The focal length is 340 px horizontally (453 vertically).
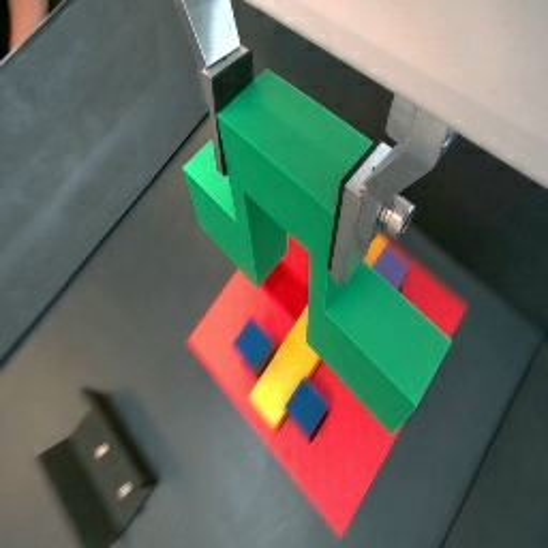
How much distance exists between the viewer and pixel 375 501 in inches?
14.81

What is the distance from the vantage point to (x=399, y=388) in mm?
143

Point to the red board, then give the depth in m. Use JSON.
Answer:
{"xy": [369, 461], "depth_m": 0.341}

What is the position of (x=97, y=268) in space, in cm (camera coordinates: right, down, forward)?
(-26.2, -0.6, 51.0)

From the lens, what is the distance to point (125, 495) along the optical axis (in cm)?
40.5

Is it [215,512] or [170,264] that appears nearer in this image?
[215,512]

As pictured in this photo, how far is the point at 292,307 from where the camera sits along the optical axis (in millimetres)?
449

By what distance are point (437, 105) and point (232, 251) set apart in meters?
0.158

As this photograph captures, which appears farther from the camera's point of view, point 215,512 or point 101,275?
point 101,275

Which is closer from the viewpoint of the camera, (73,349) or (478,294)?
(478,294)

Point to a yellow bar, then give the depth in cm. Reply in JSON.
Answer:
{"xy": [285, 379], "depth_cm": 34.7}

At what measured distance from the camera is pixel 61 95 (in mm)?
474

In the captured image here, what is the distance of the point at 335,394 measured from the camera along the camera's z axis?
1.194 ft

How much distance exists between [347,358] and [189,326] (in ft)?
1.097

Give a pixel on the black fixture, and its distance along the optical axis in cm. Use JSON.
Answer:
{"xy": [97, 465], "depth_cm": 42.0}

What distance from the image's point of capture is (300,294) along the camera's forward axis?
0.451 metres

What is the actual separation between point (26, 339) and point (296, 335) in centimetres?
41.2

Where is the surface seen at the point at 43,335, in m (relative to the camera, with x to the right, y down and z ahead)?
(-0.331, 0.068, 0.489)

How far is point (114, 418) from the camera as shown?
42.3cm

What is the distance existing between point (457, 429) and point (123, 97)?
1.870ft
